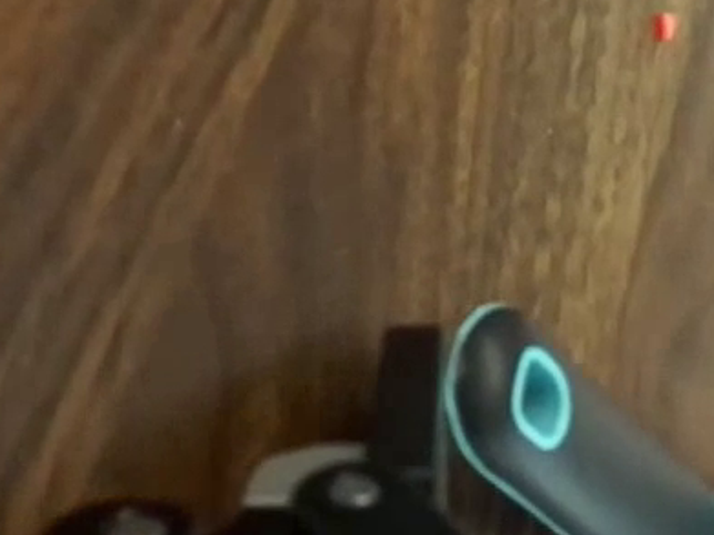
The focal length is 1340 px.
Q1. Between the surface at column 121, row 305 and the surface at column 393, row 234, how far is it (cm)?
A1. about 4.4 centimetres

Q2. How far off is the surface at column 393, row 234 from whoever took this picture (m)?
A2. about 0.178 metres

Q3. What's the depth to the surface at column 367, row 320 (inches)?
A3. about 6.8 inches

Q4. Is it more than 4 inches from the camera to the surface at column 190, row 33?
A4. yes

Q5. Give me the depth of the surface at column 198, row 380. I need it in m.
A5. about 0.152 metres

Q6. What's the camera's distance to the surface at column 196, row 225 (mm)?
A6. about 154 millimetres

